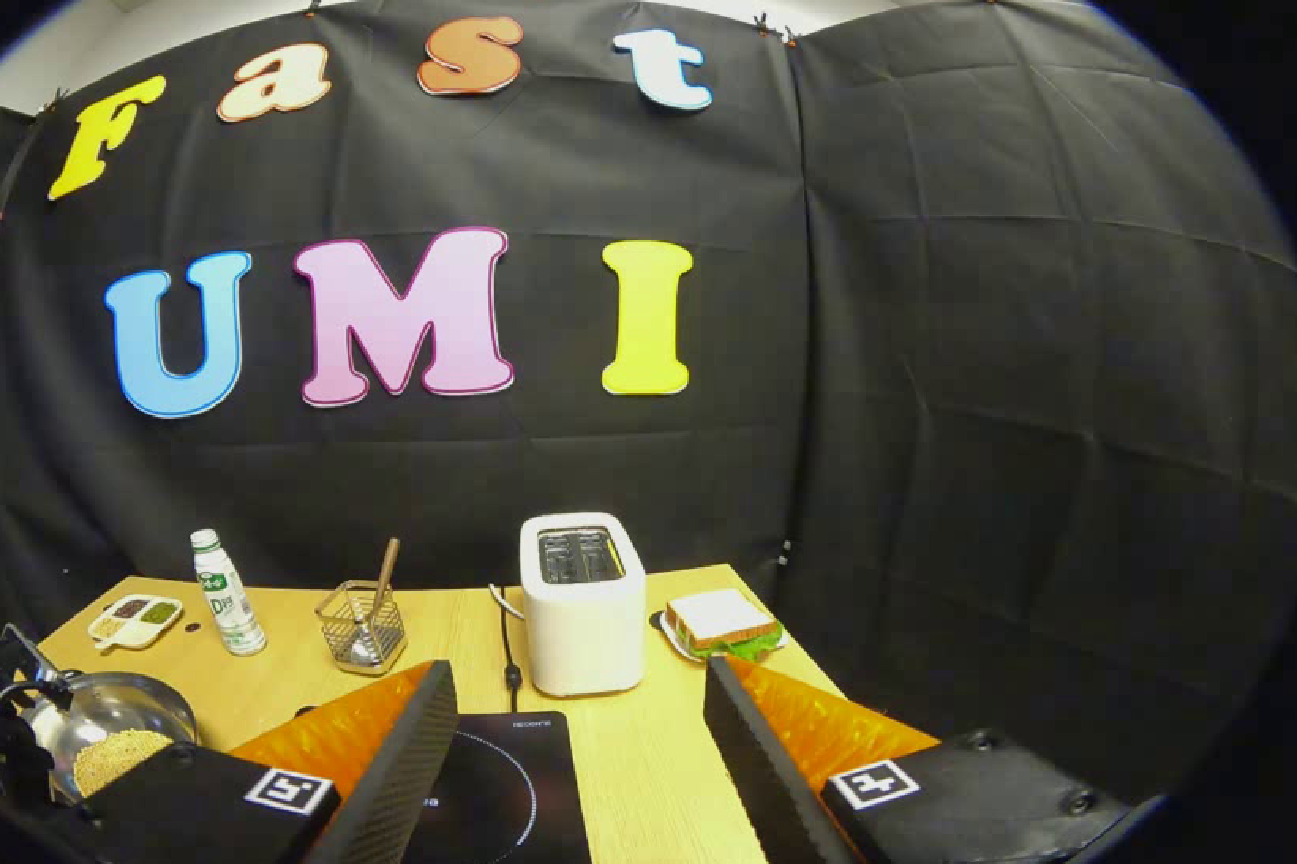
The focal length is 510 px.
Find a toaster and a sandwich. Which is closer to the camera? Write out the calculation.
Toaster: at (583, 602), depth ≈ 47.9 cm
Sandwich: at (725, 623), depth ≈ 56.6 cm
Depths: 47.9 < 56.6
Closer to the camera: toaster
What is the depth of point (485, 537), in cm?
95.6
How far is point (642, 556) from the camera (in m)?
1.032
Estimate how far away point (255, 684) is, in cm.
50.7
